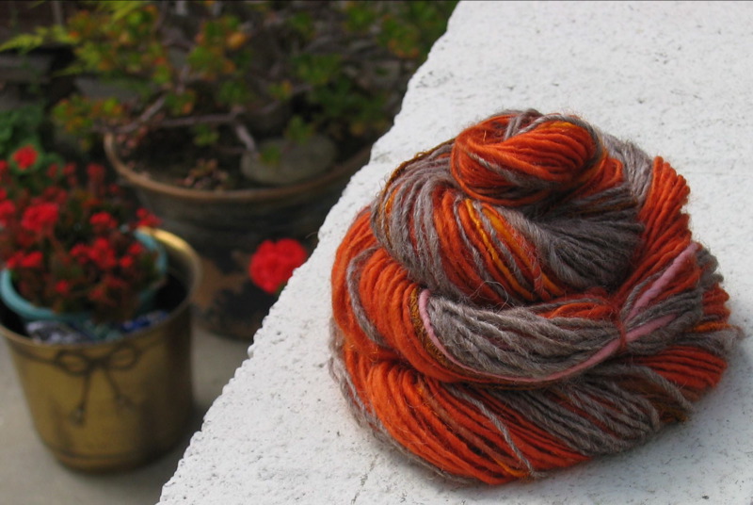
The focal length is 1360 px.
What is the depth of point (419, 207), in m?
0.984
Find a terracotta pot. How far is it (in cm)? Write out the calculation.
Location: (236, 234)
Edge pixels: (165, 228), (366, 160)
Span in pixels = sqrt((366 - 165)**2 + (228 - 160)**2) = 212 px
Actual span ~ 27.4 cm
Depth = focal length * actual span / span in pixels = 1360 * 27.4 / 212 = 175.8 cm
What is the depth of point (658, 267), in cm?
99.9
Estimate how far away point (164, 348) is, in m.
1.585
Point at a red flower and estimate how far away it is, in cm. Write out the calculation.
Location: (276, 263)
Edge pixels: (253, 282), (298, 242)
Span in pixels = sqrt((298 - 253)**2 + (282 - 242)**2) = 60 px
Actual span ~ 6.6 cm
Depth = focal length * actual span / span in pixels = 1360 * 6.6 / 60 = 149.6 cm
